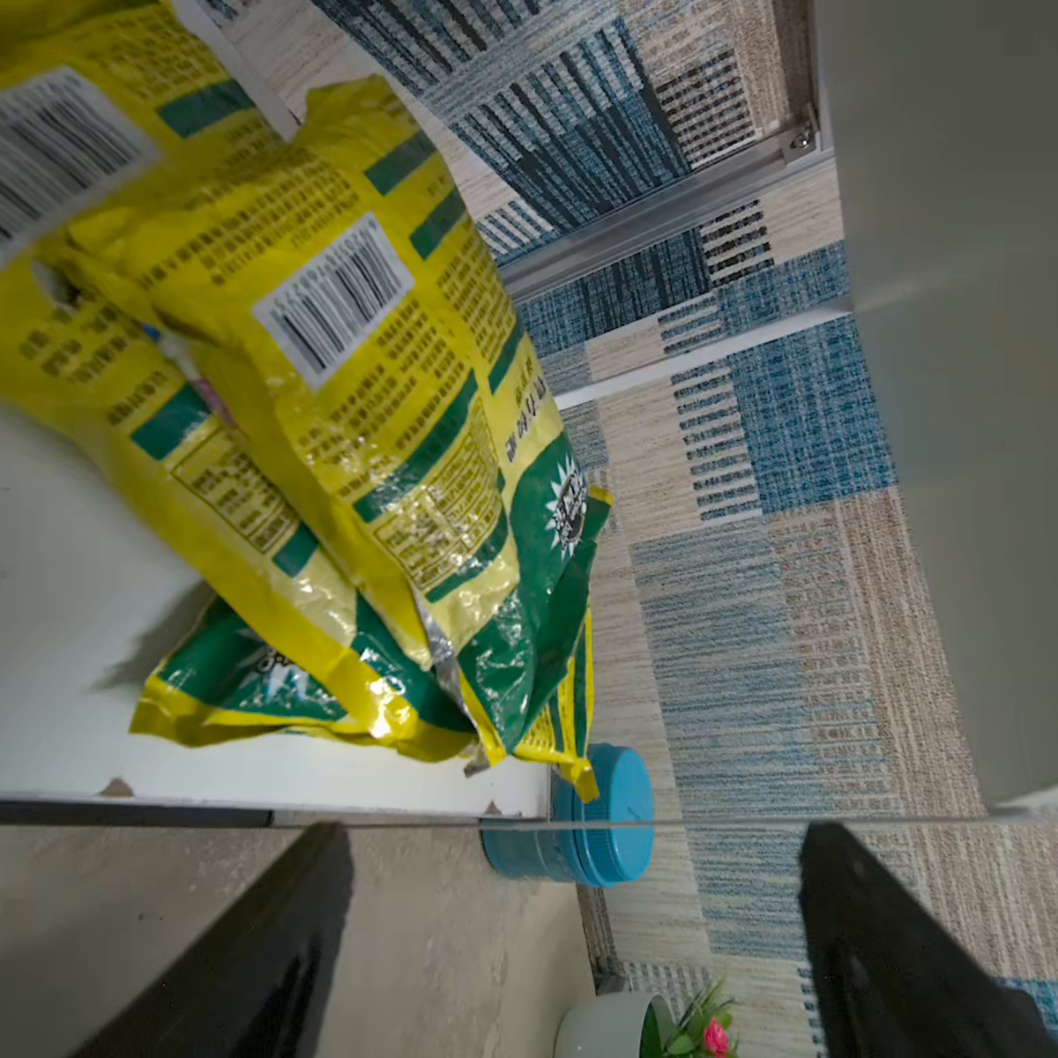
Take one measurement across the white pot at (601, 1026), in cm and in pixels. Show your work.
Physical span ≈ 9.9 cm
Edge pixels: (560, 1025), (672, 1025)
Apparent span = 672 - 560 = 112 px
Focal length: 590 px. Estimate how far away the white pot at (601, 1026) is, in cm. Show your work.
Depth = focal length · physical span / apparent span = 590 · 9.9 / 112 = 52.2 cm
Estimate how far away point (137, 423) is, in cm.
10.5
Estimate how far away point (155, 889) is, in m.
0.267
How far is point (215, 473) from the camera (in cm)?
11.1
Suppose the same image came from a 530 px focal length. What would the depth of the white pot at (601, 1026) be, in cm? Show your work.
Depth = focal length · physical span / apparent span = 530 · 9.9 / 112 = 46.8 cm
